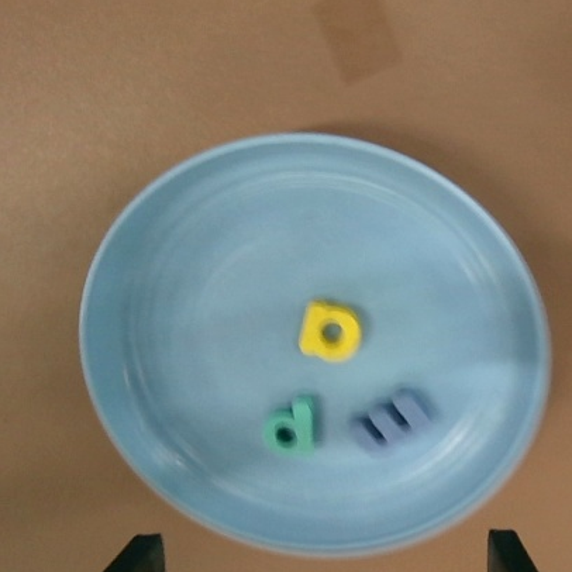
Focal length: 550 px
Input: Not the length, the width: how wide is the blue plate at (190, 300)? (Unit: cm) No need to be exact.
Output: 19cm
